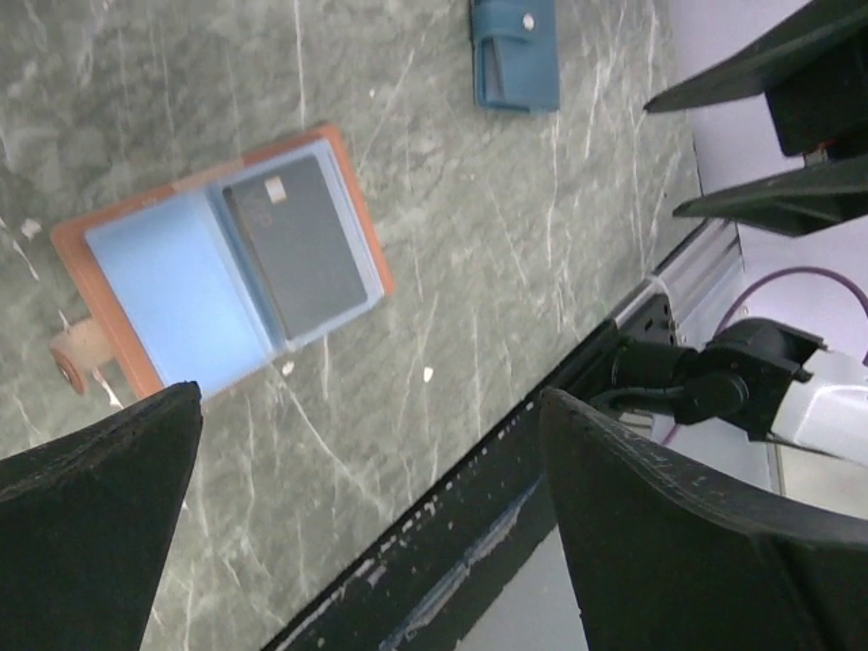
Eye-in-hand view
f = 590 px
To head to the card holder seen at (510, 46), should the grey credit card move down or up in the image?
[1] up [2] down
Answer: 1
In terms of the image's left and right, which way does the card holder seen at (510, 46) go to reach the grey credit card?
[1] right [2] left
Answer: 2
Based on the photo, is the grey credit card too wide to grip with fingers that open to 3 cm?
[1] No [2] Yes
Answer: 2
